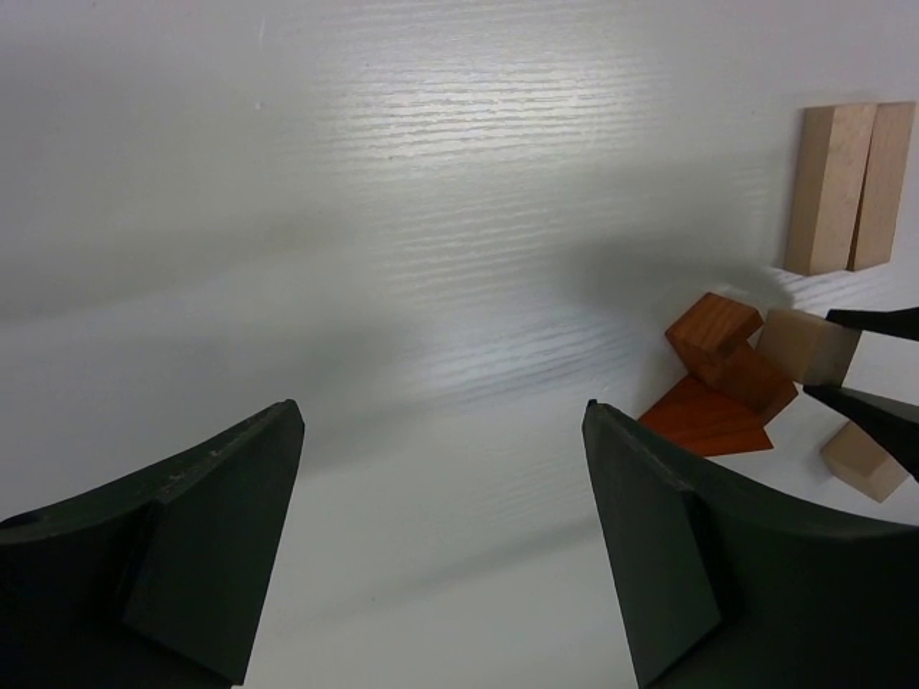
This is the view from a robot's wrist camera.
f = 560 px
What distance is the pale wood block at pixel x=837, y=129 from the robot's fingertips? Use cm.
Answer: 22.1 centimetres
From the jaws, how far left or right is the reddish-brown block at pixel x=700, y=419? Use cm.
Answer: right: 11.6 centimetres
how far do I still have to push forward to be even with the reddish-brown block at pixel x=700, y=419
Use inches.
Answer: 2.3 inches
